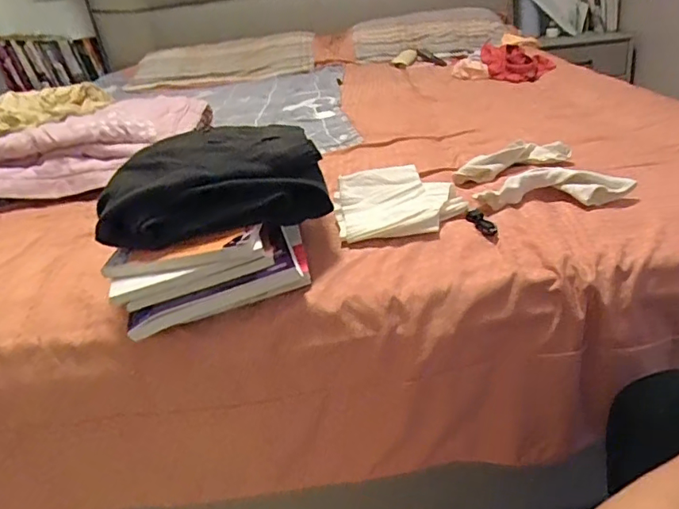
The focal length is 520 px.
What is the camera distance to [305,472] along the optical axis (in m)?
0.617

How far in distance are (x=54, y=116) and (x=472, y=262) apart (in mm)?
865

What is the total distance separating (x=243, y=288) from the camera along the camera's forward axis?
53.5 cm

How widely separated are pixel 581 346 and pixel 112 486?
1.802ft

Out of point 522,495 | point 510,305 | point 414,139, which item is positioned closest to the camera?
point 510,305

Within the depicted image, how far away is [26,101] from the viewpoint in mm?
1093

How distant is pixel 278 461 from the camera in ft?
2.009

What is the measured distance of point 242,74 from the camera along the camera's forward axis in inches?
90.32

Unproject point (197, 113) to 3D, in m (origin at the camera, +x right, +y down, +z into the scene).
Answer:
(-0.285, -0.289, 1.101)

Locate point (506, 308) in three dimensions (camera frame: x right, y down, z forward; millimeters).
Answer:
(175, 56, 524)

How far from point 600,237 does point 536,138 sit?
23.53 inches

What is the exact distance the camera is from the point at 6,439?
617 mm

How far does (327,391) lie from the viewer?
57.3 centimetres

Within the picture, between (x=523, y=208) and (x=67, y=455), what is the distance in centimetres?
59.3

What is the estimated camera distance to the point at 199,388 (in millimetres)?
580

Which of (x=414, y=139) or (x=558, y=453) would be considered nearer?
(x=558, y=453)

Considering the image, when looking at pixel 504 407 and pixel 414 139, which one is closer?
pixel 504 407

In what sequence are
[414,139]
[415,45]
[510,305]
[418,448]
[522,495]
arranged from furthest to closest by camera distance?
[415,45]
[414,139]
[522,495]
[418,448]
[510,305]

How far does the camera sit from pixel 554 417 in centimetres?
56.0

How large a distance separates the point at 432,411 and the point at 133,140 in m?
0.714

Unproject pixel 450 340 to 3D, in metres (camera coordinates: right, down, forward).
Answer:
(0.119, 0.091, 0.537)

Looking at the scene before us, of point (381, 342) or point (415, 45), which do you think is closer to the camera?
point (381, 342)

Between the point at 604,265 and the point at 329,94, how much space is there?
1.147m
